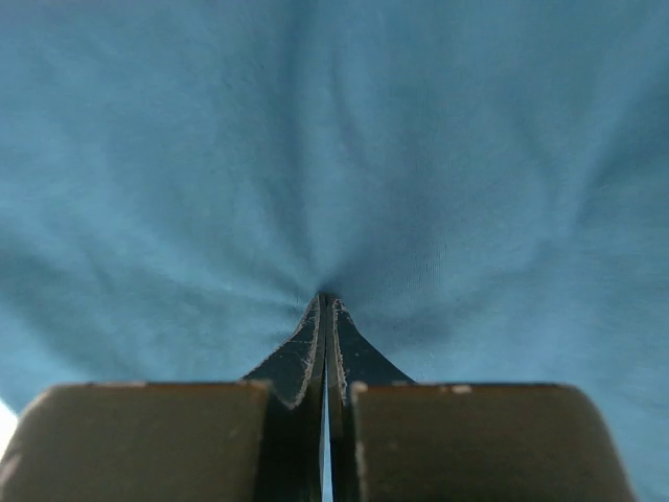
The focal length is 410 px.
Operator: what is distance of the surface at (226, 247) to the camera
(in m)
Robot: approximately 0.144 metres
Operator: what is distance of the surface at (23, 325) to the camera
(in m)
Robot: approximately 0.164 metres
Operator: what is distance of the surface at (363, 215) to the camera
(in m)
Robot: approximately 0.137 metres
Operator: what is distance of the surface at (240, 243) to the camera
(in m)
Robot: approximately 0.143 metres
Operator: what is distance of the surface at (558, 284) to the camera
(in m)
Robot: approximately 0.145 metres
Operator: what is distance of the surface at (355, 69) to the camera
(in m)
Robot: approximately 0.120 metres
